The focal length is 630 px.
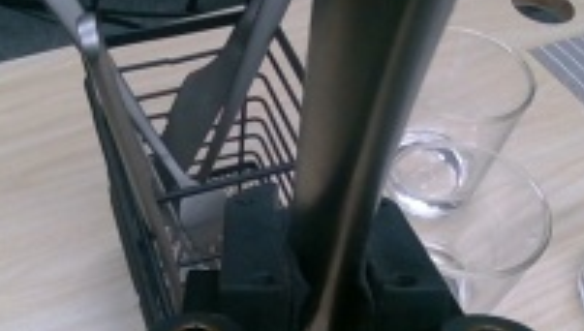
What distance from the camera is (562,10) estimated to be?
54.3 centimetres

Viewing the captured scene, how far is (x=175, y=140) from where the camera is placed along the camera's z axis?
283 mm

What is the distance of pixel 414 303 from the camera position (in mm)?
80

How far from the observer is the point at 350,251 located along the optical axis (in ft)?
0.269

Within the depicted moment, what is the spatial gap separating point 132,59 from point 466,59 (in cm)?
22.6

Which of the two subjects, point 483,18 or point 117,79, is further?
point 483,18

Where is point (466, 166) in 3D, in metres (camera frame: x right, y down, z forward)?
(0.081, 0.001, 0.302)

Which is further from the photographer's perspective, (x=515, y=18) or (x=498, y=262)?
(x=515, y=18)

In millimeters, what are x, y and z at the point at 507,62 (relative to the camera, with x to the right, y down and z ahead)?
(114, -54, 347)

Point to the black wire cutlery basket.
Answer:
[228, 158]

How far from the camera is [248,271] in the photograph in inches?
3.30

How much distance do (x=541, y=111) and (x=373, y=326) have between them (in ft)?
1.313

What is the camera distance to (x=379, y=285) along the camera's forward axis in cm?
8.1

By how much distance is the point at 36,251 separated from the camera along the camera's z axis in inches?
13.13

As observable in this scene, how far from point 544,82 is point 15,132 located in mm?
362

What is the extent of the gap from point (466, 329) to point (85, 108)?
37.2cm

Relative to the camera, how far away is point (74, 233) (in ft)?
1.126

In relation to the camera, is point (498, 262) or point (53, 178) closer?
point (498, 262)
